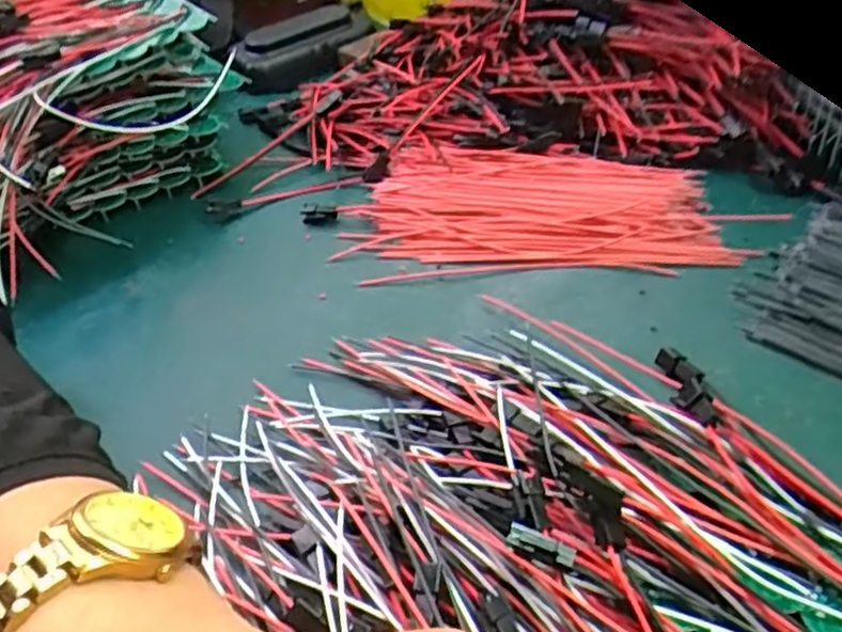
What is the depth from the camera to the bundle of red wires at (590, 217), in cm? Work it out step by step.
Opposite edges: (339, 234), (791, 217)
Physical size across the view ≈ 21.6 cm
Size in the image = √((791 - 339)² + (234 - 217)²) = 452 px
Focal length ≈ 760 px
Depth = focal length · physical size / size in the image = 760 · 21.6 / 452 = 36.3 cm
